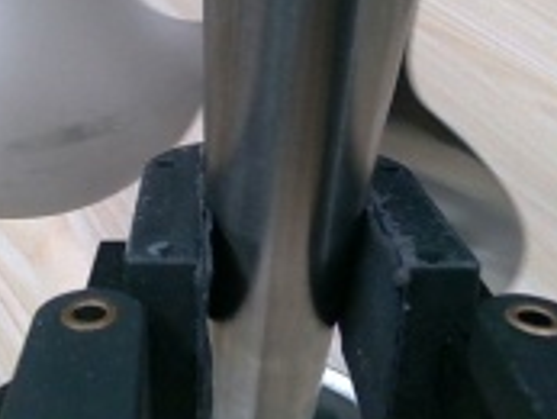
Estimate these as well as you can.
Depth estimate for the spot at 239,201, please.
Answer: Around 7.6cm.
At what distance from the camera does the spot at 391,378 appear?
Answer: The spot at 391,378 sits about 7.8cm away.
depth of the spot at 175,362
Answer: Depth: 7.5cm.
